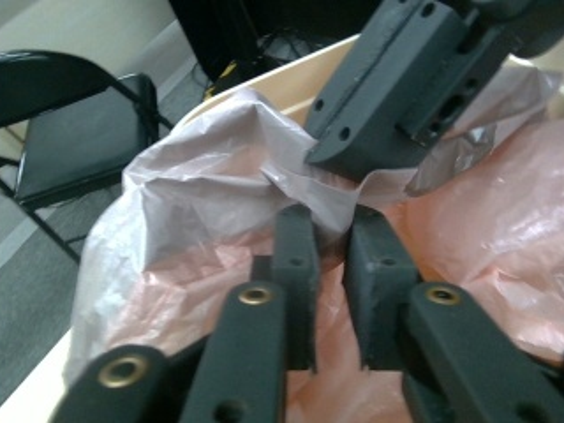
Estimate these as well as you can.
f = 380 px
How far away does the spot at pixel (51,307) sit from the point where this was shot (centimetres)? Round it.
Maybe 130 centimetres.
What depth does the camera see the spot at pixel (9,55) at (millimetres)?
It's 671 millimetres away.
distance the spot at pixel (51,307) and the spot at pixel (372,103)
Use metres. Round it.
About 1.49 metres, straight-line.
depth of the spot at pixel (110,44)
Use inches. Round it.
Depth: 61 inches.
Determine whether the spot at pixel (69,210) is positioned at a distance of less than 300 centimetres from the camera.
Yes
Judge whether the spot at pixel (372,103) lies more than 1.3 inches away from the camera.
Yes
